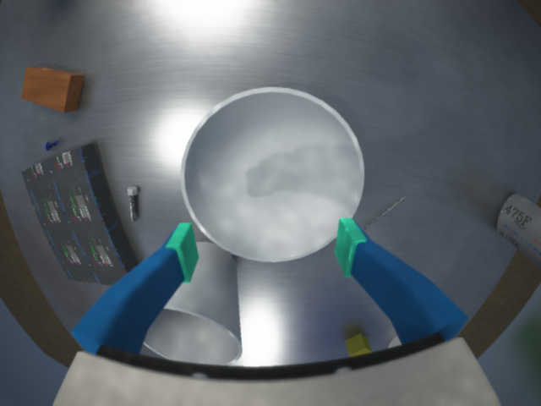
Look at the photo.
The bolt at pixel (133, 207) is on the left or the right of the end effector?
left
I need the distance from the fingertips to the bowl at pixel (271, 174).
7.4 cm
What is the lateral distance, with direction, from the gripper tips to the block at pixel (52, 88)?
19.8 cm to the left
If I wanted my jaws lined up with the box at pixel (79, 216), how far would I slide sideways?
19.2 cm to the left
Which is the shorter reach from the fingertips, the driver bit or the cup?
the cup
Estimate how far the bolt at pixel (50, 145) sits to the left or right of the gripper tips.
22.9 cm to the left
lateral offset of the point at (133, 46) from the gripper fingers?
10.9 cm to the left
